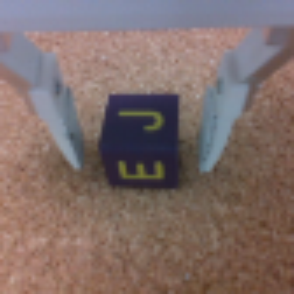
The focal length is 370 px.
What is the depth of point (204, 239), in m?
0.177
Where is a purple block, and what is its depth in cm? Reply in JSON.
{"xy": [138, 141], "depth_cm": 17.0}
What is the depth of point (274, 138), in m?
0.209
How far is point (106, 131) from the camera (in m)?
0.174
